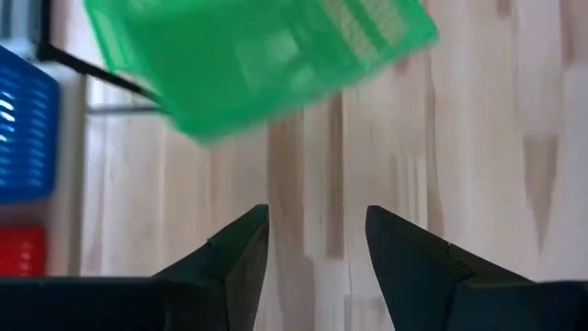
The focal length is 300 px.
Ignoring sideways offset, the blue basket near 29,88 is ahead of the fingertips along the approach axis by 112 mm.
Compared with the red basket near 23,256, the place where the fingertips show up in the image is higher.
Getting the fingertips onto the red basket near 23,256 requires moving 212 mm left, 80 mm down and 85 mm forward.
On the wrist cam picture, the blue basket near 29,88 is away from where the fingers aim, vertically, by 38 mm up.
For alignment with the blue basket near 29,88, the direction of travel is left.
